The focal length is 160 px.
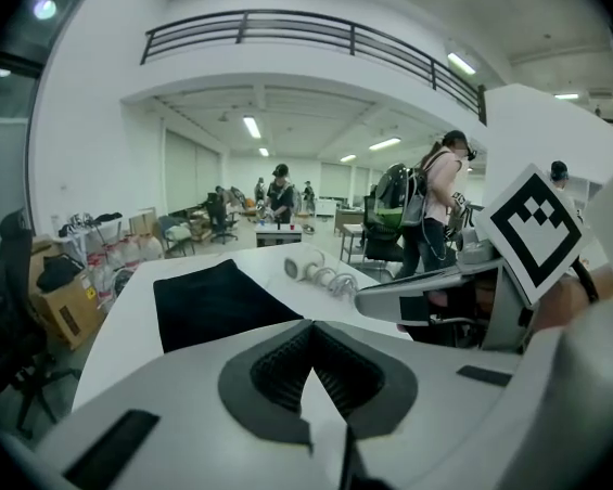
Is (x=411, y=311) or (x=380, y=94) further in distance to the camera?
(x=380, y=94)

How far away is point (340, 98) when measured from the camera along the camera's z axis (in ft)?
6.719

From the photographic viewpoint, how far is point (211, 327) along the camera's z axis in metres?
0.262

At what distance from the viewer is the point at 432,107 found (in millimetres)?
1587

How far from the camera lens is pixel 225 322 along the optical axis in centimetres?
27.7

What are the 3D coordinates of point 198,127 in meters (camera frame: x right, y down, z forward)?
(-2.637, -2.810, 3.029)

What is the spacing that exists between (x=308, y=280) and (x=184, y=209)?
166.68 inches

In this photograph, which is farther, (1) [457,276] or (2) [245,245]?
(2) [245,245]

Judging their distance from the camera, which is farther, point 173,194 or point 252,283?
point 173,194

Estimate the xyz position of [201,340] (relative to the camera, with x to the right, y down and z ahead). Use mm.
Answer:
(-180, 165, 234)

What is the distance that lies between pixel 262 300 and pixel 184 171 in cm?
434.2

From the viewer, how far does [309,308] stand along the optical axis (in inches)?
13.99

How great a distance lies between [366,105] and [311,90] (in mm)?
958

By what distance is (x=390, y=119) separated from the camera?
247.4cm

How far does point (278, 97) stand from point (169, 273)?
9.927 ft

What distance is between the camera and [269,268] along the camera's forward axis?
0.520 meters

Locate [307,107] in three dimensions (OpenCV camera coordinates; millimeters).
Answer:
(5, -2503, 2465)

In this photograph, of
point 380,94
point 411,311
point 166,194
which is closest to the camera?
point 411,311

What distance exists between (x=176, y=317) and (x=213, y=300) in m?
0.085

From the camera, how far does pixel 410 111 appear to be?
1.768 meters

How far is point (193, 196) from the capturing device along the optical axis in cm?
371.4

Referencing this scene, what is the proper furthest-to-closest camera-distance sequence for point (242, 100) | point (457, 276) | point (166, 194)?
1. point (166, 194)
2. point (242, 100)
3. point (457, 276)

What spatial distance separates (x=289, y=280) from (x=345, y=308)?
0.179 meters
